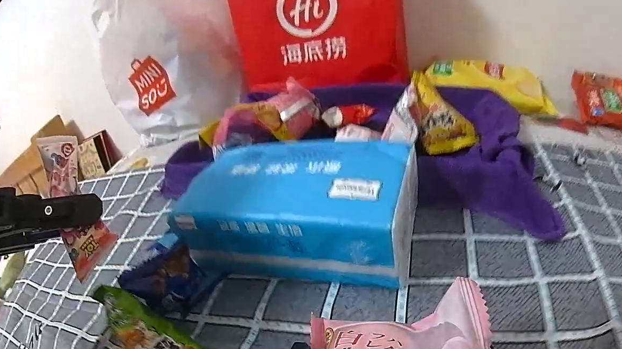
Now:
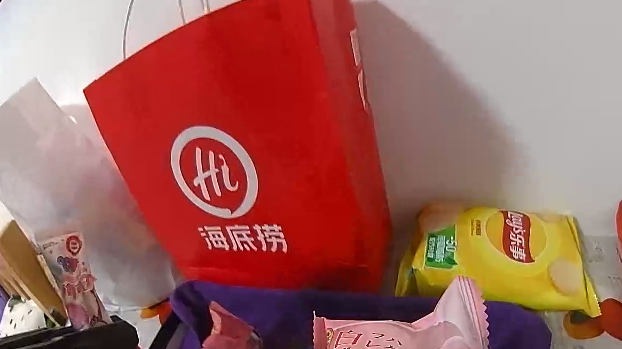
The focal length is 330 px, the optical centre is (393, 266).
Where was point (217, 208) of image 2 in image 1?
[302, 30]
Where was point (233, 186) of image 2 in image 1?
[319, 14]
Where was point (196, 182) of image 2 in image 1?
[292, 13]
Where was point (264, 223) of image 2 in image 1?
[334, 37]
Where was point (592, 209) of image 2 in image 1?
[553, 74]
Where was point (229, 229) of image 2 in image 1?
[306, 45]
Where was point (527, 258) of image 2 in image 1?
[500, 77]
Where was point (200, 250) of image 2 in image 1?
[275, 68]
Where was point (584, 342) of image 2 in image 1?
[545, 126]
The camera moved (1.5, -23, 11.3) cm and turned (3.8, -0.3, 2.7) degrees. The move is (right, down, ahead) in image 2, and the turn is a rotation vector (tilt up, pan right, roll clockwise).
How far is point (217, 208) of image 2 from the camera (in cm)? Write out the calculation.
Same point in image 1: (302, 30)
Lens distortion: too large to triangulate
Estimated depth ~ 24.2 cm
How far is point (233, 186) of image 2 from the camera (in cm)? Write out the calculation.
Same point in image 1: (319, 14)
Lens distortion: too large to triangulate
Estimated depth ~ 22.4 cm
